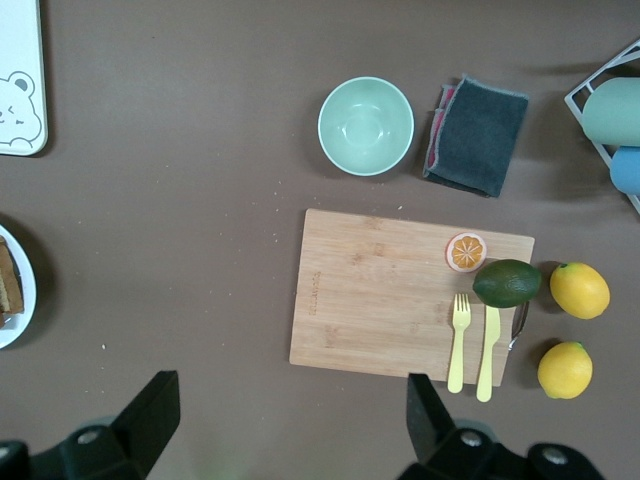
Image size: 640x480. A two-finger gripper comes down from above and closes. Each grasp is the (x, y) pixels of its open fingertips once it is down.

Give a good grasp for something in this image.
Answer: [[552, 308], [599, 268]]

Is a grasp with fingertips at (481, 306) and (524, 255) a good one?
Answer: Yes

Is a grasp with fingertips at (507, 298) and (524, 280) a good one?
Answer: No

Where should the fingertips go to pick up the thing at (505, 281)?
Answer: [[482, 307], [524, 255]]

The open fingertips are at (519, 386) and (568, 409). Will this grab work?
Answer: No

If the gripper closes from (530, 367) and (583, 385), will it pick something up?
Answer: Yes

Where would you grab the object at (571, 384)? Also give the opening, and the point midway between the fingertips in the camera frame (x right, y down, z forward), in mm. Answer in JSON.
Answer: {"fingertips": [[533, 359], [595, 352]], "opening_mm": 90, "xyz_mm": [358, 170, 567]}

